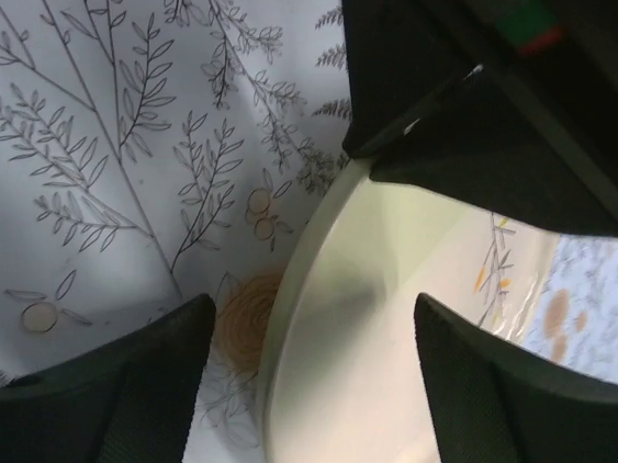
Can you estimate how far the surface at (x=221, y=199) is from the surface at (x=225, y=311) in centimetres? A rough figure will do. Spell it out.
four centimetres
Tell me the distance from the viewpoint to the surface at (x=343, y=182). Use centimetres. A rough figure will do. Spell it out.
thirteen centimetres
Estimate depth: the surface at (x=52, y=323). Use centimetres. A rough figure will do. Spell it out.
twelve centimetres
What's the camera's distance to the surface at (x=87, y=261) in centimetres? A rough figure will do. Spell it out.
thirteen centimetres
